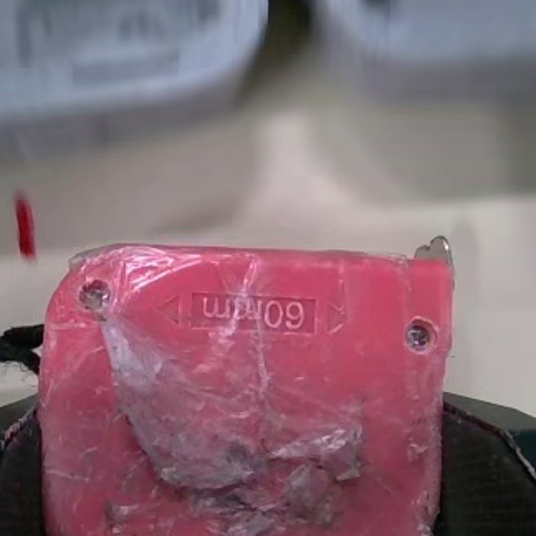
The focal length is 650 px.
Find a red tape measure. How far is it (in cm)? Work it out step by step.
Location: (245, 475)
Endpoints: (43, 458), (440, 448)
Size in pixels = sqrt((440 - 43)**2 + (458 - 448)**2) = 397 px
True size ~ 5.4 cm
Depth = focal length * true size / size in pixels = 650 * 5.4 / 397 = 8.8 cm
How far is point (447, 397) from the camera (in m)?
0.095
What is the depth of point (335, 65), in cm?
10.5
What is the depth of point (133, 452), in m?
0.086
